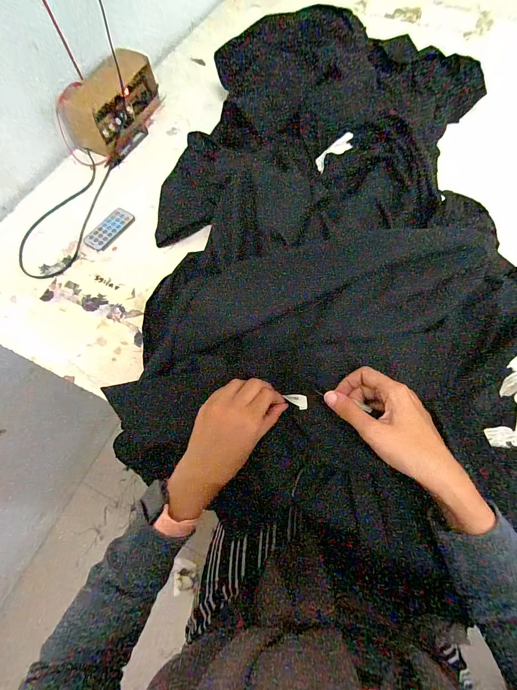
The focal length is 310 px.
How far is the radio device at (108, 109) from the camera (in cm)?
56.3
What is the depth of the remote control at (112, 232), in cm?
50.4
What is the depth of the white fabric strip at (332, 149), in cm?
45.0
